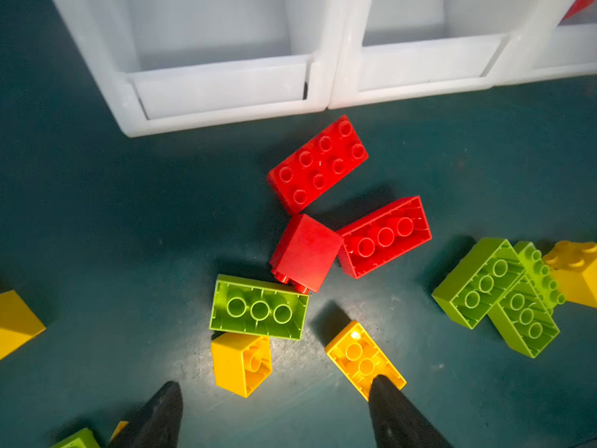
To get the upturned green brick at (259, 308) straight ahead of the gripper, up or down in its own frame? down
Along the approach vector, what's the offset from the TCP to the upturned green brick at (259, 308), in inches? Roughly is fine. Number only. 3
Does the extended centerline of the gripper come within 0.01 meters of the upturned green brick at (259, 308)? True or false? false
